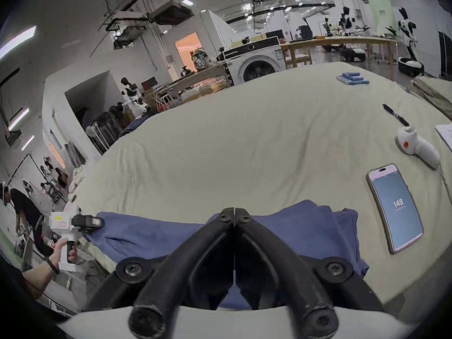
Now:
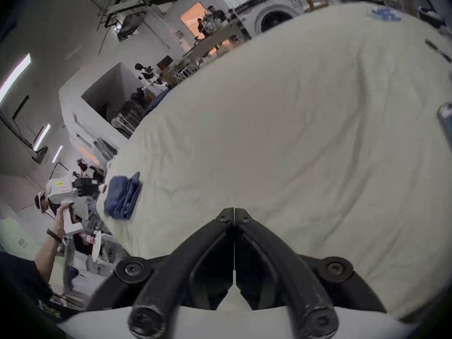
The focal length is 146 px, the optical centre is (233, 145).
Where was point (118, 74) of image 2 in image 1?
[103, 82]
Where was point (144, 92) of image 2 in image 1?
[123, 107]
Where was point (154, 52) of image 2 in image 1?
[141, 70]
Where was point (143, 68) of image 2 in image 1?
[128, 84]
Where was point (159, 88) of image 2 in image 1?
[138, 108]
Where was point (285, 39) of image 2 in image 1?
[258, 94]
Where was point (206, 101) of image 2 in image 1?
[181, 140]
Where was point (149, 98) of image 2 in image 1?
[127, 115]
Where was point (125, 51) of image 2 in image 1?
[116, 61]
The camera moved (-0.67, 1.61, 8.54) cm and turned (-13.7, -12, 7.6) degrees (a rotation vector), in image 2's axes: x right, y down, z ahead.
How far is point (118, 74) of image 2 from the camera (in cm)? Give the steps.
Match in image 1: (103, 82)
Lens distortion: too large to triangulate
Depth by eye: about 395.6 cm
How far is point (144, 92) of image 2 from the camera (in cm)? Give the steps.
Match in image 1: (123, 107)
Lens distortion: too large to triangulate
Depth by eye: about 416.1 cm
